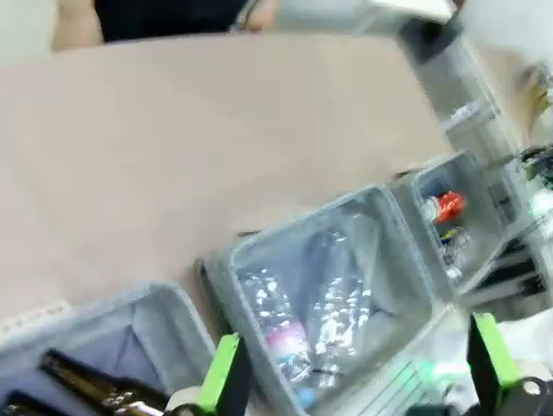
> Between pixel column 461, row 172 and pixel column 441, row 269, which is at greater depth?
Pixel column 461, row 172.
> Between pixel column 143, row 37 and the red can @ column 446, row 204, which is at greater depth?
The red can @ column 446, row 204.
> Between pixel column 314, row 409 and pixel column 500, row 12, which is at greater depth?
Pixel column 500, row 12.
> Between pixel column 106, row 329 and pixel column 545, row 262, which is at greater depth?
Pixel column 545, row 262.
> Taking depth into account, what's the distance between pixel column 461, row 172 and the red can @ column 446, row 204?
10.8 cm.
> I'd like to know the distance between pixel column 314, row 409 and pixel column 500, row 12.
331.5 cm.
